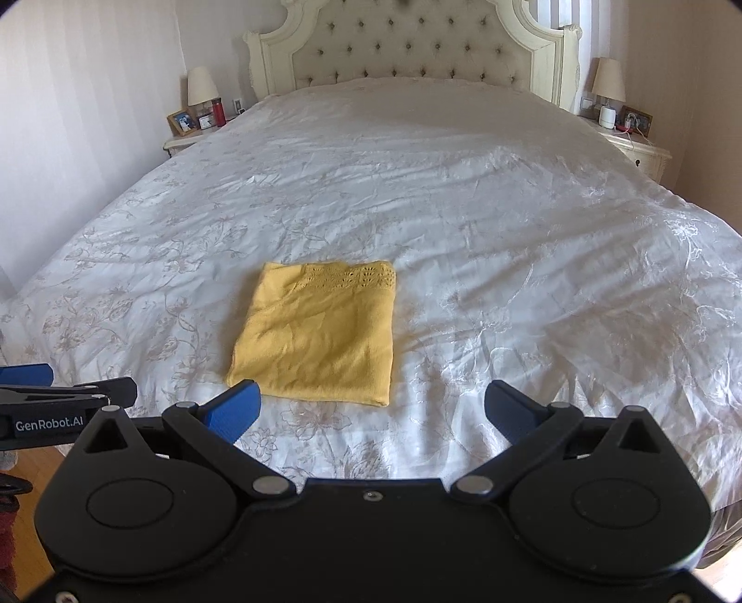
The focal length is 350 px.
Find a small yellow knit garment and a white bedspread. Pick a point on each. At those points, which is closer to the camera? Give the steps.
Small yellow knit garment: at (320, 332), depth ≈ 44.8 cm
White bedspread: at (533, 259), depth ≈ 51.9 cm
Comparison: 44.8 < 51.9
Closer: small yellow knit garment
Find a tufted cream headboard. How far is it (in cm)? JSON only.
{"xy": [417, 50], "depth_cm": 140.6}
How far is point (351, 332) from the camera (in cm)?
44.0
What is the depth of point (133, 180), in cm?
148.9
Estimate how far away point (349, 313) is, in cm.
46.7
